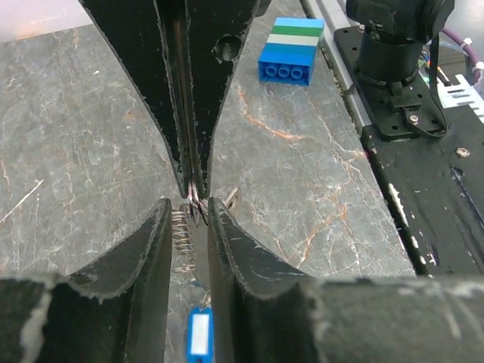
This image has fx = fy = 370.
Operator: Compared with the blue tag at (199, 342), does the blue-green block at (291, 49) need the focus ring turned more toward minimum focus?
a) no b) yes
Robot: a
Operator: If some code reports x(the blue-green block at (291, 49)) > x(the blue tag at (199, 342)) for this photo, which way across the image, right or left, does its x-axis run?
a) right b) left
Robot: a
Operator: If they were exactly equal in size, which would fill less of the frame: the blue-green block at (291, 49) or the blue tag at (199, 342)?
a) the blue-green block b) the blue tag
Robot: a
Operator: Sorting by position in the frame with the highest in the image listed first, which of the blue-green block at (291, 49) or the blue tag at (199, 342) comes first?
a) the blue-green block b) the blue tag
Robot: a
